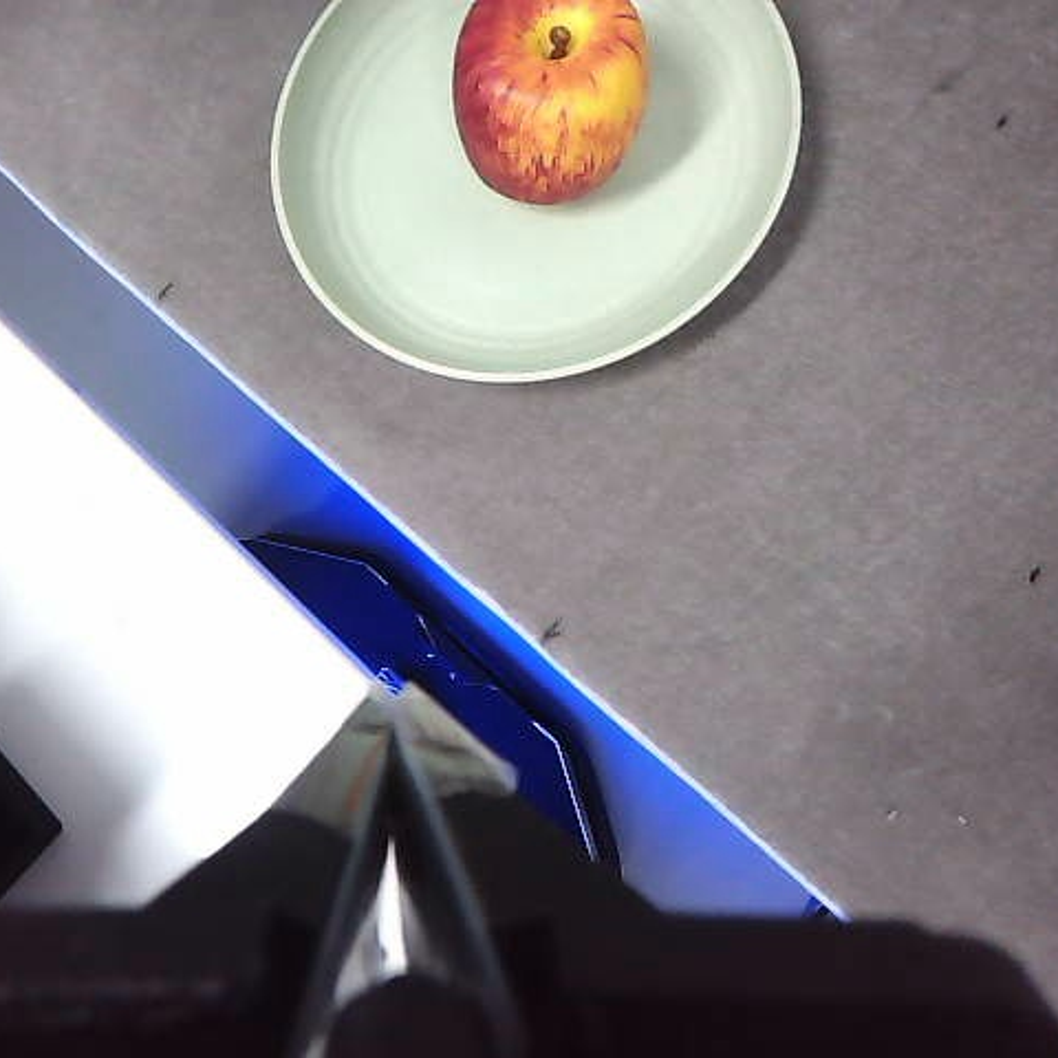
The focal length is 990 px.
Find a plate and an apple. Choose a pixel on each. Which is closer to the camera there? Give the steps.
Plate: pixel (422, 245), depth ≈ 40.5 cm
Apple: pixel (547, 91), depth ≈ 33.1 cm
Comparison: 33.1 < 40.5
Closer: apple
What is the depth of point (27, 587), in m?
0.41
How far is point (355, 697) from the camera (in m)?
0.38
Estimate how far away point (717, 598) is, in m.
0.36
